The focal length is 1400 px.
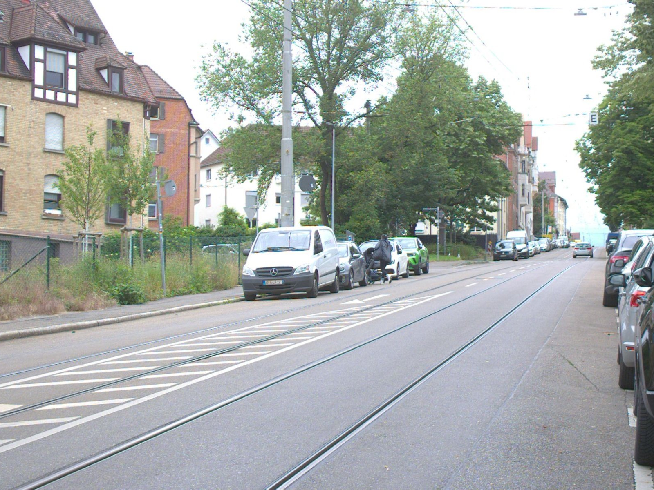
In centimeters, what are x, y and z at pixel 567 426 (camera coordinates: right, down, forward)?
(192, 145, 1122)

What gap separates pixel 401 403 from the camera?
41.0 ft

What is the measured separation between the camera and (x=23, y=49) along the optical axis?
66.4 meters

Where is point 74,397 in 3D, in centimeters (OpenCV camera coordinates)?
(-237, 142, 1313)

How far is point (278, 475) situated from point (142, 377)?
641cm

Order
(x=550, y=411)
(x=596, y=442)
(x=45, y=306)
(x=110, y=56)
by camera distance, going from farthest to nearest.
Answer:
(x=110, y=56), (x=45, y=306), (x=550, y=411), (x=596, y=442)

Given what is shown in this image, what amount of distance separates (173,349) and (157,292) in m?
13.8

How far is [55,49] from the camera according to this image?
66.3 m

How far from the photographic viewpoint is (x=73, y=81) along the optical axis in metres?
69.0

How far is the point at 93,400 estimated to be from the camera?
42.2 ft

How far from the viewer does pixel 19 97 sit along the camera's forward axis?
2539 inches

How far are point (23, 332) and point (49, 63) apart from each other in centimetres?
4556

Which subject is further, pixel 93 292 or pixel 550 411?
pixel 93 292

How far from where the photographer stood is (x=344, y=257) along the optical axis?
37.7m

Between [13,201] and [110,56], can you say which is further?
[110,56]

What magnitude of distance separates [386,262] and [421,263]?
6.73 m

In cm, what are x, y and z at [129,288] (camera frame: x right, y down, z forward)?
(-449, 97, 3185)

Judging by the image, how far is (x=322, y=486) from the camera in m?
8.33

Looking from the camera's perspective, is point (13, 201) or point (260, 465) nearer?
point (260, 465)

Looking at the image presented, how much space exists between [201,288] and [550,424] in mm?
26155

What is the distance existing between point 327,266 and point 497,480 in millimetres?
26890

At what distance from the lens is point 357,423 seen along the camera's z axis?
11.1 meters

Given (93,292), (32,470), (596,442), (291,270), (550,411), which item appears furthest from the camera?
(291,270)
